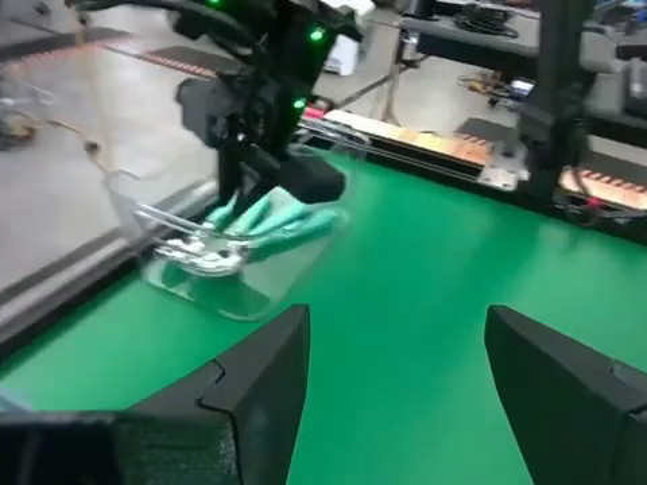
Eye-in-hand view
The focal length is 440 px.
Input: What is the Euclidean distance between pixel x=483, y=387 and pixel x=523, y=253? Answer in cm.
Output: 22.5 cm
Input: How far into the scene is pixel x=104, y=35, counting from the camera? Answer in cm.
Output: 419.6 cm
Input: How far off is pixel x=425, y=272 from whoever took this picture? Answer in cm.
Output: 48.5 cm
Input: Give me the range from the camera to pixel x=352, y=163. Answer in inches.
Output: 26.8 in
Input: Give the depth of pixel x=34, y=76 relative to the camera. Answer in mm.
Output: 3278 mm
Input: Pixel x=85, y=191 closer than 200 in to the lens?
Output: Yes
